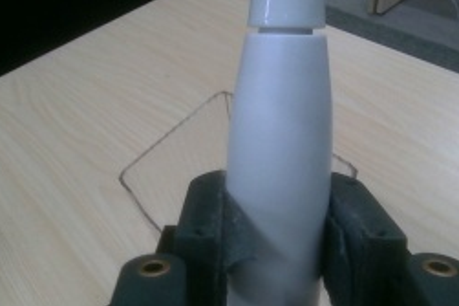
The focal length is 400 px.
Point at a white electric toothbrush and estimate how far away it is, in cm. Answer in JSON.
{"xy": [280, 142], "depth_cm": 8.3}
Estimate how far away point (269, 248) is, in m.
0.088
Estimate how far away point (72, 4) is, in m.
0.660
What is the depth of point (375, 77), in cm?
43.7
